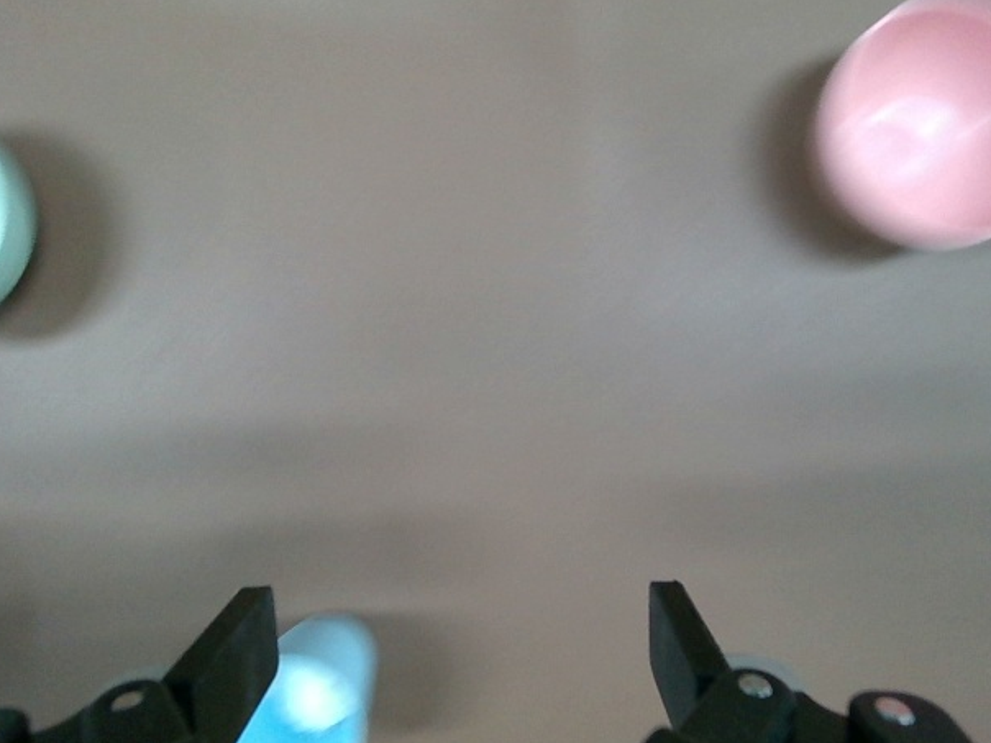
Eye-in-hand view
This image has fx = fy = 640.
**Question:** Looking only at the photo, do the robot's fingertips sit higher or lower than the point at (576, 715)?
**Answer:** higher

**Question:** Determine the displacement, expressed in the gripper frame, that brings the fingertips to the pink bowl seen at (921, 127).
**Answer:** right by 263 mm, then up by 174 mm, then forward by 236 mm

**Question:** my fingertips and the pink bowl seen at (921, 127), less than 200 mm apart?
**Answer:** no

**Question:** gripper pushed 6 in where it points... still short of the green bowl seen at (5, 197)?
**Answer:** yes

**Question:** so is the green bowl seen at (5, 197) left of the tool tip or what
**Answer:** yes

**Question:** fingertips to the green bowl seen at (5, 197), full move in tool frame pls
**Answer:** left by 267 mm, then up by 128 mm, then forward by 206 mm

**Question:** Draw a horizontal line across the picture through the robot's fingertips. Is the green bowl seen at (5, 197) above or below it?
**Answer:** above

